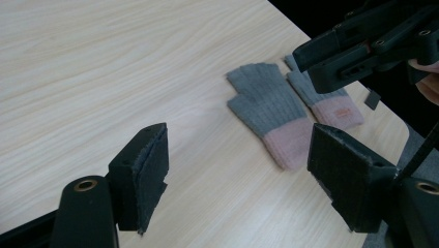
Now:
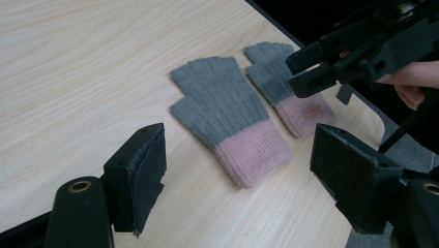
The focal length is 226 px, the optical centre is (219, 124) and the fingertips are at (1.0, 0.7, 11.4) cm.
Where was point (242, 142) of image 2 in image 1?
[286, 133]
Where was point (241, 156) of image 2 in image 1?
[285, 144]
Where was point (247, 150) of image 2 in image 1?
[290, 140]
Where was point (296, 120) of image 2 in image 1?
[329, 119]
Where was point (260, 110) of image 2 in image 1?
[299, 109]
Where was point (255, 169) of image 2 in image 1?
[296, 155]
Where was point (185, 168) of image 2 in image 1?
[240, 151]
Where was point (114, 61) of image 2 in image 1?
[183, 63]
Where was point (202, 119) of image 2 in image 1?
[253, 113]
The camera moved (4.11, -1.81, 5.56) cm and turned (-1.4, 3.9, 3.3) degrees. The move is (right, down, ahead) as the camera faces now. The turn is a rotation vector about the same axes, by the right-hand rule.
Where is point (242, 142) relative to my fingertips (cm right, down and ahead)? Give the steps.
In image 1: (286, 133)
Lens distortion: small
Corrected for the turn = (286, 133) rotated by (1.4, -3.9, -3.3) degrees = (270, 124)
Parallax in x = 270 - 242 = 28 px
Pixels from centre = 270 - 219 = 51 px
Depth = (focal length * move right - pixels from centre * move ahead) / parallax = (226 * 4.11 - 51 * 5.56) / 28 = (928.86 - 283.56) / 28 = 645.3 / 28 = 23.0 cm
Right of the camera = (x - centre x) * depth / focal length = (242 - 219) * 23.0 / 226 = 2.3 cm
Down from the camera = (y - centre y) * depth / focal length = (142 - 124) * 23.0 / 226 = 1.8 cm
From the fingertips = (right, down, depth) - fingertips = (2.3, 1.8, 23.0) - (1.0, 0.7, 11.4) = (1.3, 1.1, 11.6) cm
Between the fingers? no
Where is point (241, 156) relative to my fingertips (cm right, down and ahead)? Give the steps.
In image 1: (285, 144)
Lens distortion: small
Corrected for the turn = (285, 144) rotated by (1.4, -3.9, -3.3) degrees = (269, 135)
Parallax in x = 269 - 241 = 28 px
Pixels from centre = 269 - 219 = 50 px
Depth = (focal length * move right - pixels from centre * move ahead) / parallax = (226 * 4.11 - 50 * 5.56) / 28 = (928.86 - 278) / 28 = 650.86 / 28 = 23.2 cm
Right of the camera = (x - centre x) * depth / focal length = (241 - 219) * 23.2 / 226 = 2.3 cm
Down from the camera = (y - centre y) * depth / focal length = (156 - 124) * 23.2 / 226 = 3.3 cm
From the fingertips = (right, down, depth) - fingertips = (2.3, 3.3, 23.2) - (1.0, 0.7, 11.4) = (1.3, 2.6, 11.8) cm
Between the fingers? no
